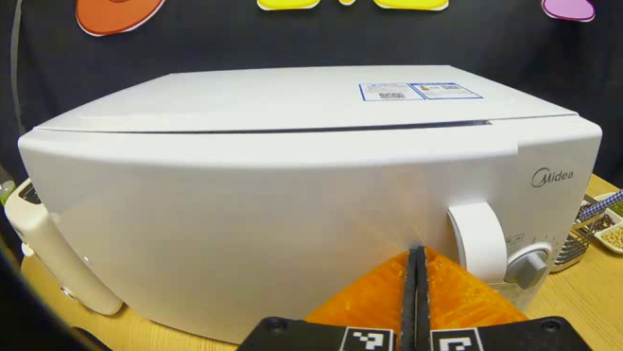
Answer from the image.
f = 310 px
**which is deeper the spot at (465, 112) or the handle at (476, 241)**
The spot at (465, 112)

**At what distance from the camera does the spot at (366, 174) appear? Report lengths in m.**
Approximately 0.124 metres

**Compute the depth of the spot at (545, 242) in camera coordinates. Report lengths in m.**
Approximately 0.150 metres

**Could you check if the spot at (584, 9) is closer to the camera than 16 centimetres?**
No

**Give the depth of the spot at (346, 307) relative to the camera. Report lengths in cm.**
Approximately 10.6 centimetres

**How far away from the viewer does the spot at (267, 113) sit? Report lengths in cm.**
Approximately 16.8 centimetres

